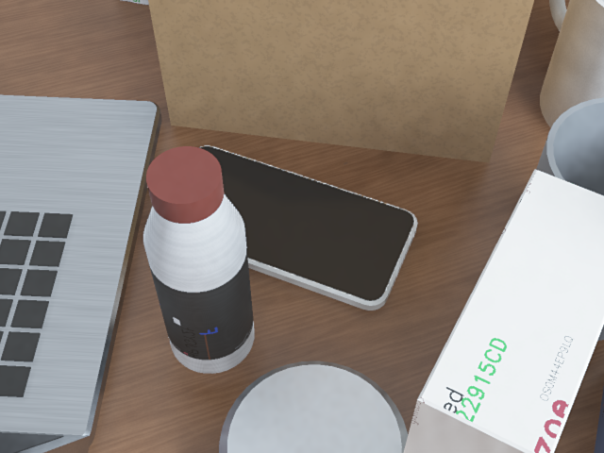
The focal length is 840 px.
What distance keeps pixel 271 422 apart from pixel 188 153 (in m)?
0.13

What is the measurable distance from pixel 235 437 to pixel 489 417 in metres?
0.17

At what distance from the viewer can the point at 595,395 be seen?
42.0 cm

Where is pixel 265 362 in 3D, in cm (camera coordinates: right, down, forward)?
(-1.9, 7.0, 43.1)

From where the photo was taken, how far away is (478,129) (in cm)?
49.0

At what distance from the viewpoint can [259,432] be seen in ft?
1.22

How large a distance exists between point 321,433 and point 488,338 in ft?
0.49

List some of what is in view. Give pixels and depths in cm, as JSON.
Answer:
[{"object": "phone", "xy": [317, 231], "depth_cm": 47.1}, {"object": "bottle", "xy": [198, 260], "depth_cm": 35.0}]

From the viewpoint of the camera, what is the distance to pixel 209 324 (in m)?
0.39

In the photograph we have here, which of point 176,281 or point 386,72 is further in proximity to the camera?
point 386,72

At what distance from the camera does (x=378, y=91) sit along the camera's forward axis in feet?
1.57

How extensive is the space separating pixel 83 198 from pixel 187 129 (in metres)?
0.08

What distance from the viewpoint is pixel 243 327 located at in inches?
16.09

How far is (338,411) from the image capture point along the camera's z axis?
1.240 ft

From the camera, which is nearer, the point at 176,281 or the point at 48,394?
the point at 176,281

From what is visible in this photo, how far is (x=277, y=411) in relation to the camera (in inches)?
14.88

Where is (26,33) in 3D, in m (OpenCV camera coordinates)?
(-0.191, -0.134, 0.581)
